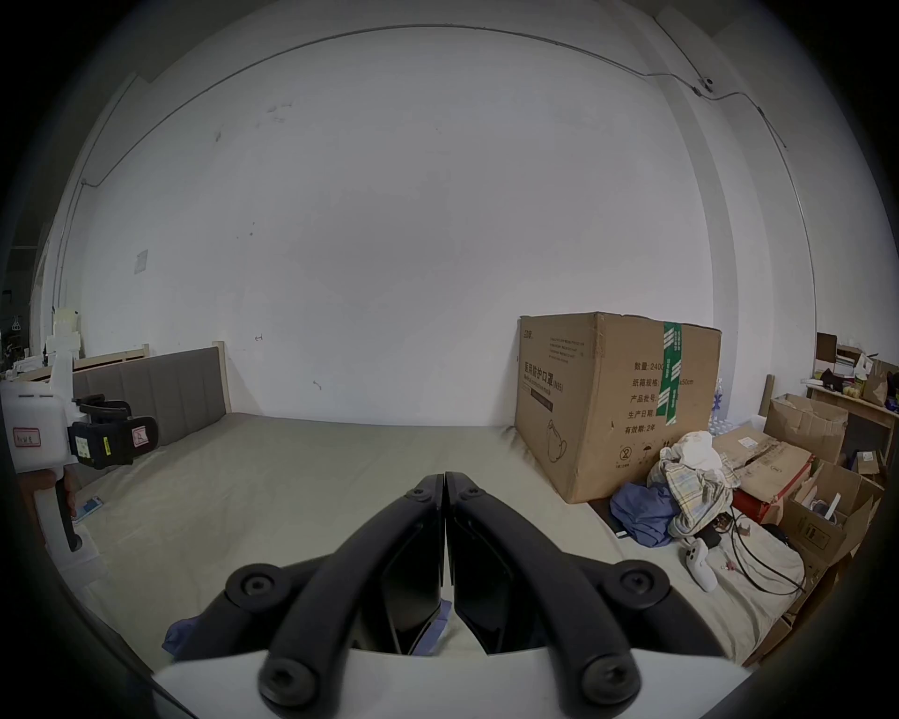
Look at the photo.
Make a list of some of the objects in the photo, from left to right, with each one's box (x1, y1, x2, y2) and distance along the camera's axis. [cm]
large brown cardboard box: [516, 313, 721, 503], 55.5 cm
blue cloth: [610, 483, 681, 547], 43.3 cm

